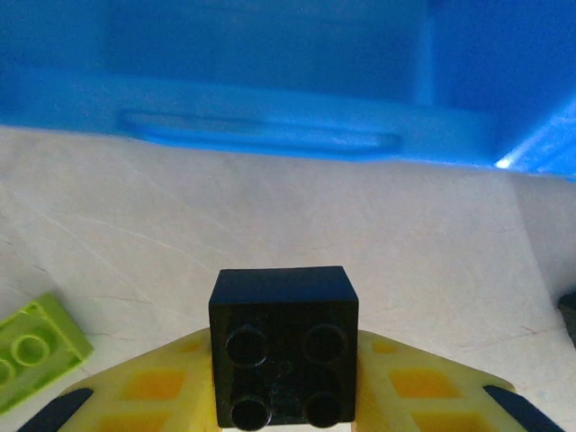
<question>distance from camera to the surface at (259, 22) in cm? Round it.</question>
<answer>14</answer>
<question>Tell me how far into the scene the surface at (334, 207) sits, measured from the camera. Answer in cm. Round it.</question>
<answer>15</answer>
<question>distance camera the surface at (391, 335)
Answer in cm. Round it.</question>
<answer>16</answer>
<question>Which of these two is further from the camera: the surface at (65, 244), the surface at (530, 143)?</question>
<answer>surface at (65, 244)</answer>
<question>How far into the scene is the surface at (377, 272), counting from the camera in cm? Round it.</question>
<answer>16</answer>
<question>camera to the surface at (40, 395) distance pls
Answer in cm. Round it.</question>
<answer>15</answer>
